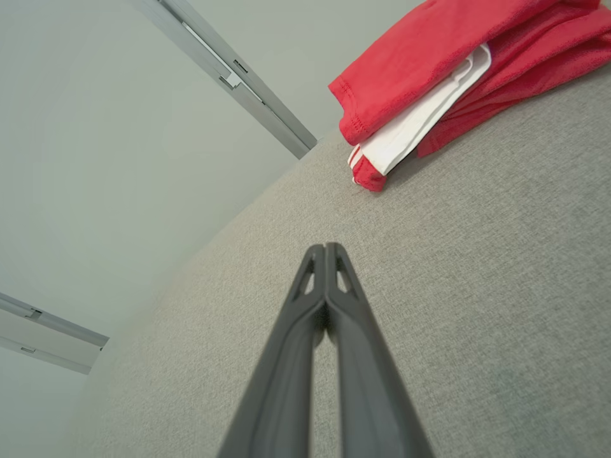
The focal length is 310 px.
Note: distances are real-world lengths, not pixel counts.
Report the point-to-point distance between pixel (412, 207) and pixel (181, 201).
roughly 71.6 cm
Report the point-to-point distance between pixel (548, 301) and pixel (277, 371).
roughly 14.6 cm
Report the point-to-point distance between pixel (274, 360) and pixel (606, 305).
roughly 15.1 cm
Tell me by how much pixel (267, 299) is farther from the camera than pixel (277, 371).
Roughly 22.9 cm.
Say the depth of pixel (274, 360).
I'd say 6.4 cm.
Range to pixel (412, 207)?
Estimated at 22.9 cm.
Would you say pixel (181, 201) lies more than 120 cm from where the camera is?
Nope
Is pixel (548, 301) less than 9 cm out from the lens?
Nope
